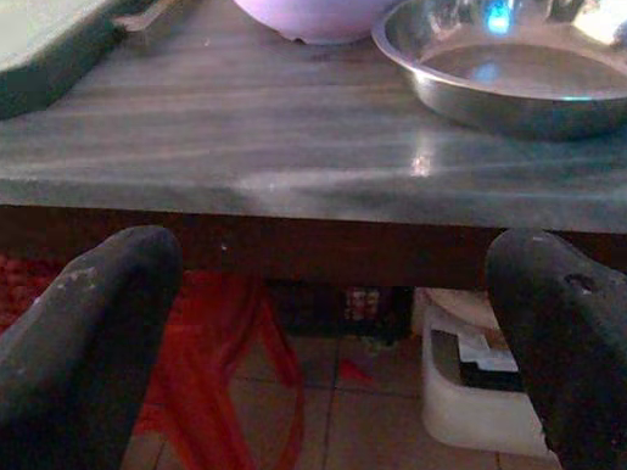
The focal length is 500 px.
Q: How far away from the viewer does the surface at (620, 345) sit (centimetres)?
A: About 6.6cm
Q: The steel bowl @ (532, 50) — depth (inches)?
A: About 10.3in
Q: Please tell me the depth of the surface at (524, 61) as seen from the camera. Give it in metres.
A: About 0.257m
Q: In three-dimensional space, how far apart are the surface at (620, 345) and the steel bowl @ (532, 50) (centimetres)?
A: About 23.8cm
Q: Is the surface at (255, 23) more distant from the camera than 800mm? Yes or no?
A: No
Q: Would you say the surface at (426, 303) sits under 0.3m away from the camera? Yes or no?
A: No
